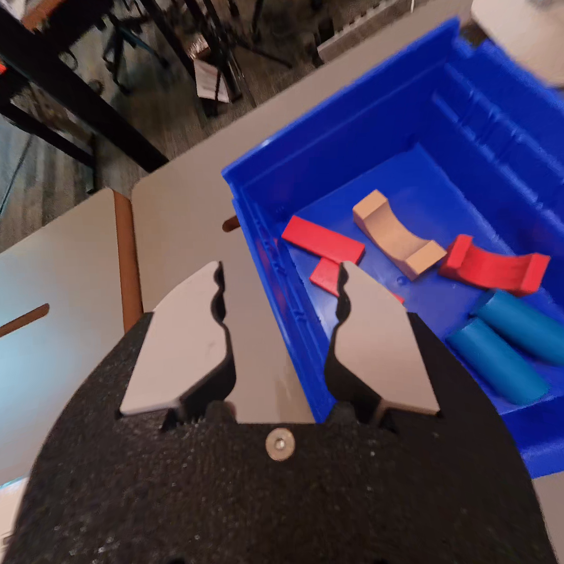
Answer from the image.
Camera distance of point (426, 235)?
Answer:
Measured from the camera, point (426, 235) is 0.241 metres away.
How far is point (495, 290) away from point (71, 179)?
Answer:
Point (495, 290) and point (71, 179) are 2.593 metres apart.
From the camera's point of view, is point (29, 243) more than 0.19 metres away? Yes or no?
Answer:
Yes.
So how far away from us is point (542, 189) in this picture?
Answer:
Looking through the camera, point (542, 189) is about 0.167 metres away.
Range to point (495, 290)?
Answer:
In camera coordinates, point (495, 290) has a depth of 0.191 metres.
